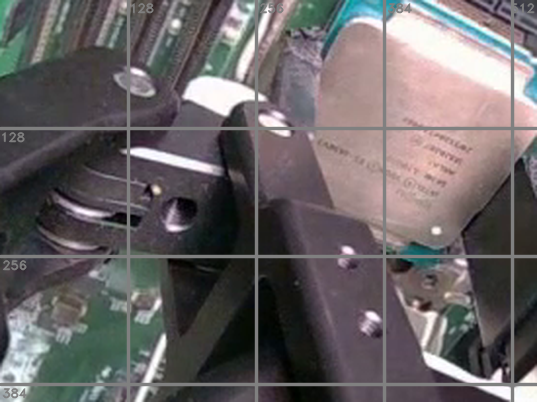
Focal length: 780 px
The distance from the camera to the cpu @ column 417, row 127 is 14 centimetres.
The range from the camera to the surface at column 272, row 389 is 7 centimetres.
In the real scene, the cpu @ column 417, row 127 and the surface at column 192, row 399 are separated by 9 centimetres, point to point.
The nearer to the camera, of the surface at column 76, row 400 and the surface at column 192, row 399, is the surface at column 192, row 399.
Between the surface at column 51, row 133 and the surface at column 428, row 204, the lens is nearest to the surface at column 51, row 133.
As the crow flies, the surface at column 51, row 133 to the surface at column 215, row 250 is 3 centimetres.
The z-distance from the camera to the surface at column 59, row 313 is 20 centimetres.
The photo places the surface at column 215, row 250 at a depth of 11 centimetres.
